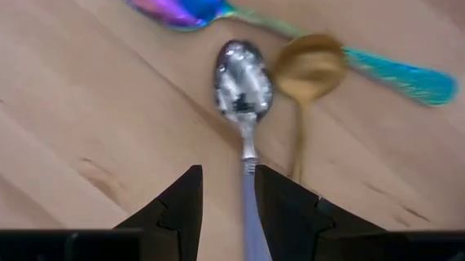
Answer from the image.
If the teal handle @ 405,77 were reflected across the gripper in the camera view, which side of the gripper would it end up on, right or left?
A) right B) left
B
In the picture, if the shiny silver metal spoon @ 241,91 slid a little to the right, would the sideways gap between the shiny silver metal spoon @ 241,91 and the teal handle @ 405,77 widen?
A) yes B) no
B
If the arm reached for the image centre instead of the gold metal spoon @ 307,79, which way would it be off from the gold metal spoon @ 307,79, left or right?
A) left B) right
A
